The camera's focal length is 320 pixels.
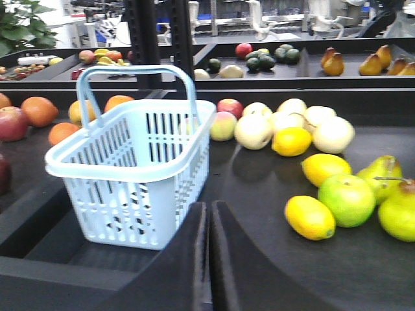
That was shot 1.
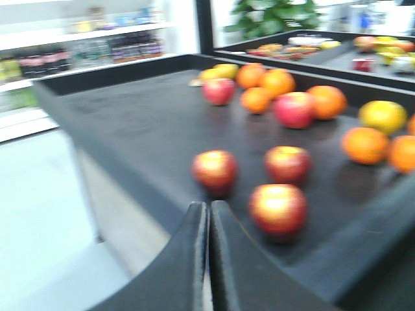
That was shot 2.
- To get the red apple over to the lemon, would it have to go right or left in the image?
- Right.
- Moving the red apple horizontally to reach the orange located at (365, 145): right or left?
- Right.
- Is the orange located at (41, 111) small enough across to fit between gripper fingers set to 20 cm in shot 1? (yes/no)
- Yes.
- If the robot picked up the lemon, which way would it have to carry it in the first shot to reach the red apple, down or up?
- Up.
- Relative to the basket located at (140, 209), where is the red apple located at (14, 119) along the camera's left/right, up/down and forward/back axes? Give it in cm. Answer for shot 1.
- 42 cm to the left; 16 cm up; 44 cm forward.
